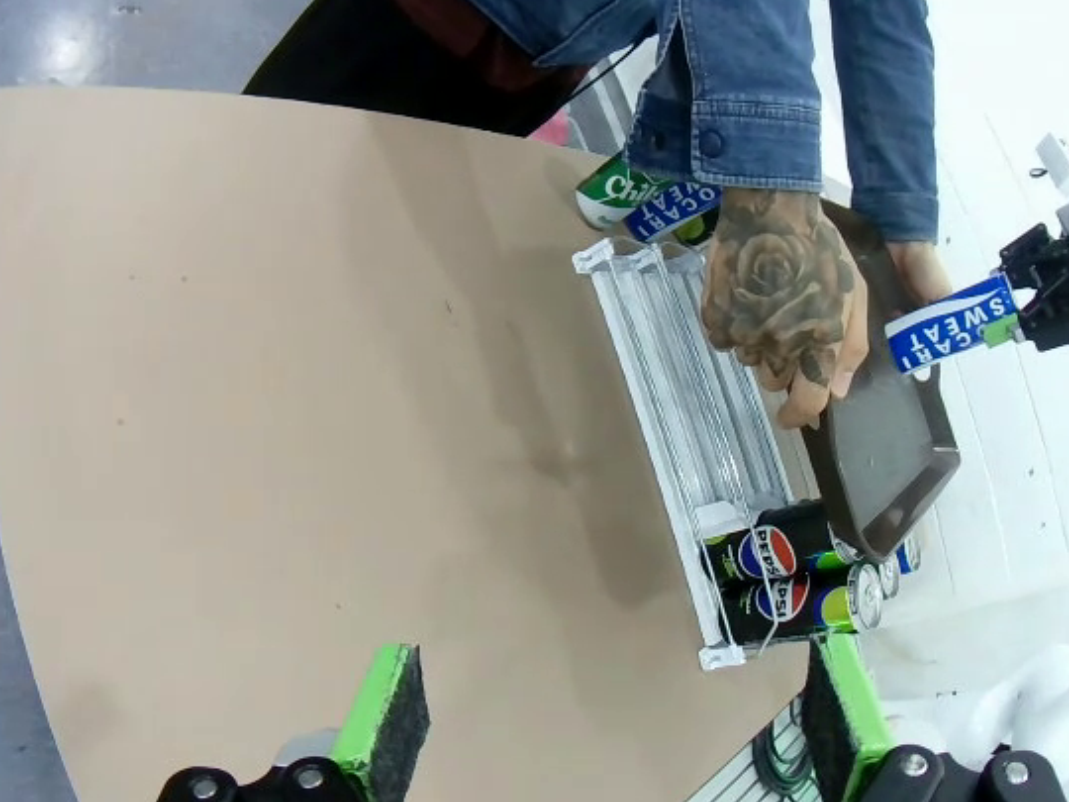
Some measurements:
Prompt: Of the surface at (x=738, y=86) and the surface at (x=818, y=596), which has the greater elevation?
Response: The surface at (x=738, y=86) is higher.

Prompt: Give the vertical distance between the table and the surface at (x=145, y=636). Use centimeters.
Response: Its height is 0.0 centimetres.

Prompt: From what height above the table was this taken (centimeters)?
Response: The camera is at 37.4 centimetres.

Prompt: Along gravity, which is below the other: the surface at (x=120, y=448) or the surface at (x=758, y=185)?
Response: The surface at (x=120, y=448) is lower.

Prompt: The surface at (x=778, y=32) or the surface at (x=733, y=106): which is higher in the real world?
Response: It's the surface at (x=778, y=32).

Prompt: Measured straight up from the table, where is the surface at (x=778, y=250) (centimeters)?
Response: Its height is 21.8 centimetres.

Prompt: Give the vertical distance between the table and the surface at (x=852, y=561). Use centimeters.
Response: It's 14.2 centimetres up.

